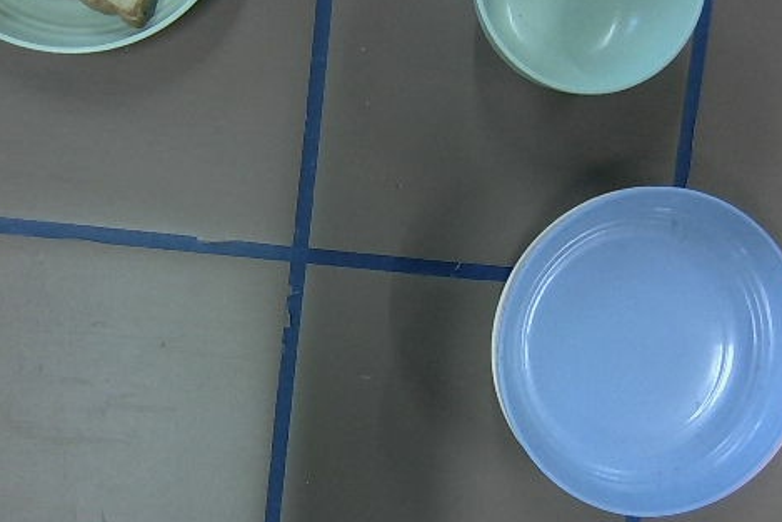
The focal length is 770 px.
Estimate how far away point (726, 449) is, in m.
0.502
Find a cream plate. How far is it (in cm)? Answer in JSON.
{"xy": [49, 24], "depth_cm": 45.8}
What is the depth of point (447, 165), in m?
0.496
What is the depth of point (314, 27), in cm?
48.2
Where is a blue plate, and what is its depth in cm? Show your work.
Position in the image: (652, 329)
Endpoints: (651, 187), (651, 514)
Apparent size = 514 - 187 = 327 px
Real size ~ 20.5 cm
Depth = focal length * real size / apparent size = 770 * 20.5 / 327 = 48.3 cm
